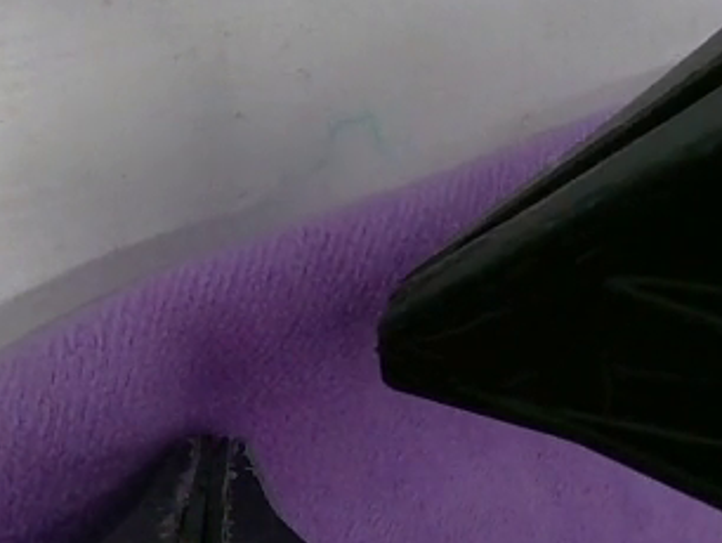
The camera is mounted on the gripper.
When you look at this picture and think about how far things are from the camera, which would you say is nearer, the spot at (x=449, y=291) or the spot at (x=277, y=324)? The spot at (x=449, y=291).
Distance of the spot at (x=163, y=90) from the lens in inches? 6.0 inches.
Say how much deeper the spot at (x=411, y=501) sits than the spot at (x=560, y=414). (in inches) 2.4 inches.
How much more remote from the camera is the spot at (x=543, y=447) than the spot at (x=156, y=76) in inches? 1.7 inches.
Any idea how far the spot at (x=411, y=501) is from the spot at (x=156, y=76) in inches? 3.5 inches.
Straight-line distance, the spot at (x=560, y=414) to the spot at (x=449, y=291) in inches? 0.8 inches.
